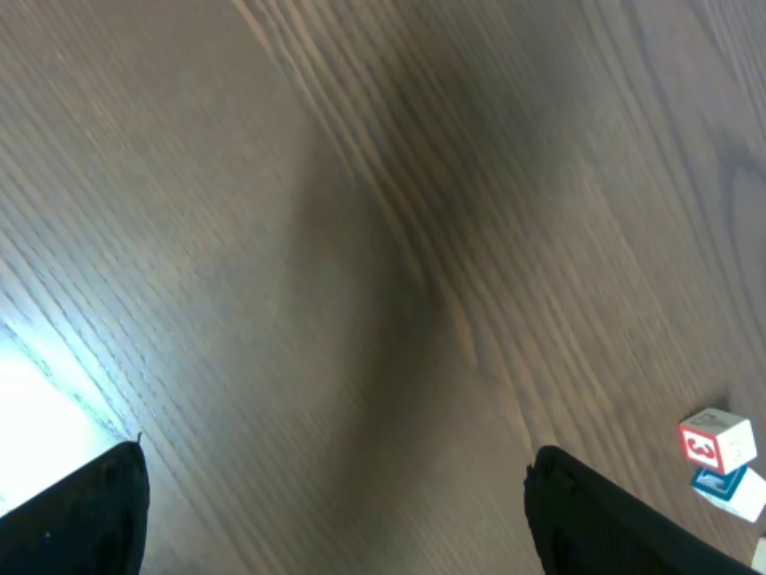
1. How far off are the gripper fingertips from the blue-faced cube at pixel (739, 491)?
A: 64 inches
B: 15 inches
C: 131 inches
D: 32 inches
B
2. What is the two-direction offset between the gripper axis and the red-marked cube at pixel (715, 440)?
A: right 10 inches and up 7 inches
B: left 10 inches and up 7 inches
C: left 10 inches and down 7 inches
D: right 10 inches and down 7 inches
D
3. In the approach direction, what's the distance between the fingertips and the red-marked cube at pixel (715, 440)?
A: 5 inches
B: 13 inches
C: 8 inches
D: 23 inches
C
